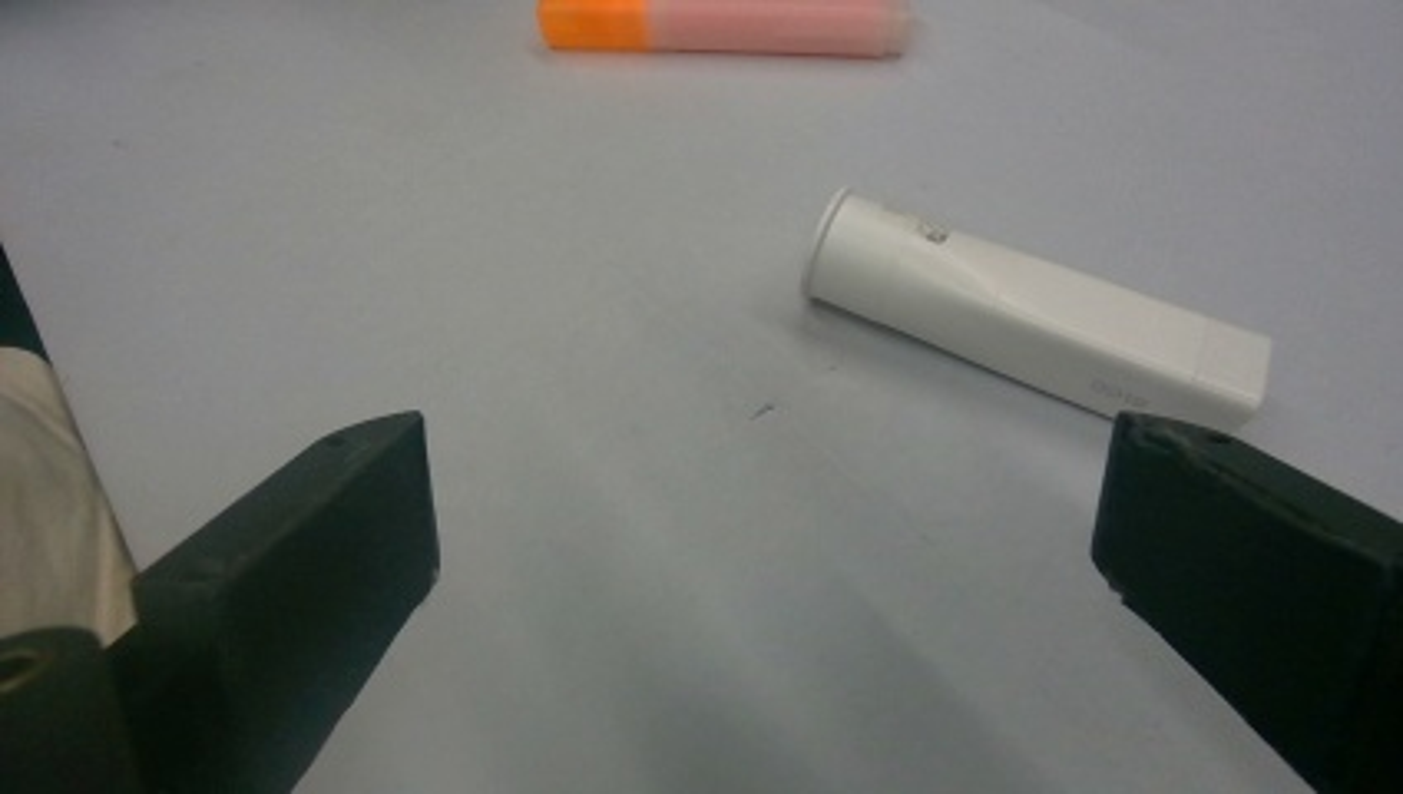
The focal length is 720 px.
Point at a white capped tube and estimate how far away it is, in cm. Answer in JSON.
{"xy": [1037, 325], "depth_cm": 14.0}
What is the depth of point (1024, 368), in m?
0.15
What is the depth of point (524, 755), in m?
0.12
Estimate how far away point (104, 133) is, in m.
0.22
